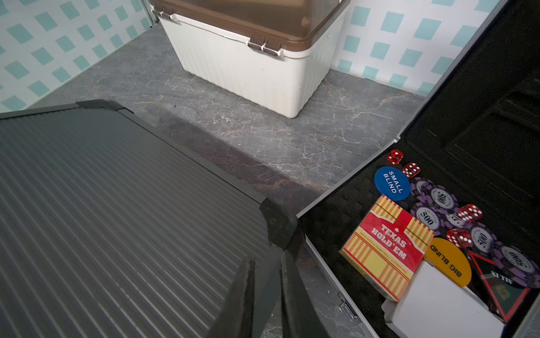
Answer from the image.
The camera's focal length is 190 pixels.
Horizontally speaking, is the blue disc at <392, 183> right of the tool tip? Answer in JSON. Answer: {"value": true}
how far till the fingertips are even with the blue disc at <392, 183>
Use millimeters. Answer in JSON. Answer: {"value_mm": 171}
